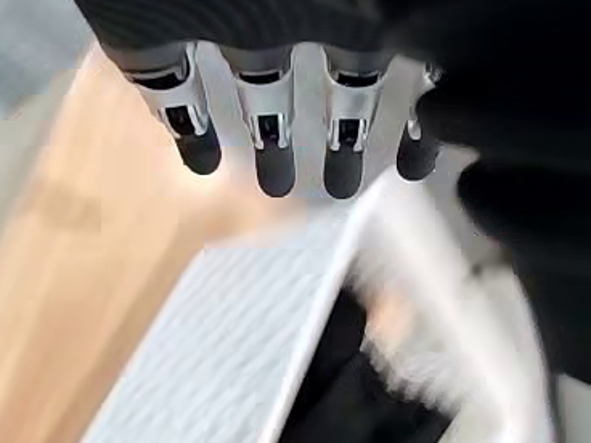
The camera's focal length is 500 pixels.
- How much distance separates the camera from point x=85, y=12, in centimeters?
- 8.9 centimeters.
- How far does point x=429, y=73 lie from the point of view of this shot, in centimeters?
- 7.6 centimeters.
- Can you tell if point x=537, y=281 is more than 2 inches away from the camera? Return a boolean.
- True
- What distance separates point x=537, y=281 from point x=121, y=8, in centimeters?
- 7.9 centimeters.
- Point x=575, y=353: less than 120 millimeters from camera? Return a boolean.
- True
